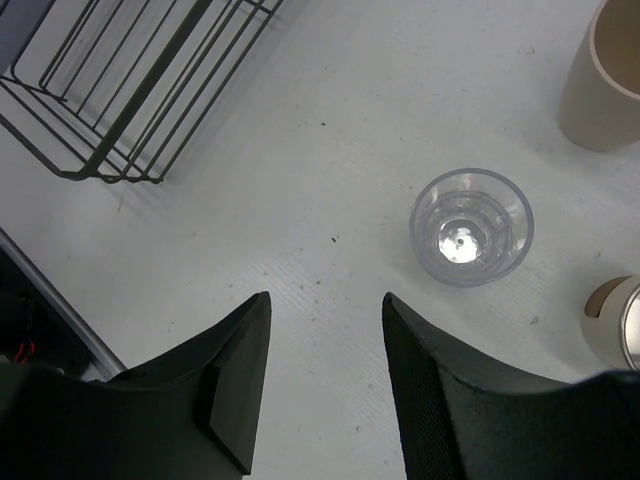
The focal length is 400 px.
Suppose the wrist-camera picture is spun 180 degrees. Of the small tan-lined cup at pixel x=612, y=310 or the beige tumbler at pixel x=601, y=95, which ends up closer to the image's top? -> The small tan-lined cup.
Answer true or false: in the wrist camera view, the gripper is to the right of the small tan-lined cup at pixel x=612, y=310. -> False.
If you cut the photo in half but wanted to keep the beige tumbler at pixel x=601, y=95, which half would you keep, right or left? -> Right.
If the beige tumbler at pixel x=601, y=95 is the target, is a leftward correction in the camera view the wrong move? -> Yes.
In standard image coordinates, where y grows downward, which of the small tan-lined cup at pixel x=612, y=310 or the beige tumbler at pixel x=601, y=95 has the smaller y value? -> The beige tumbler.
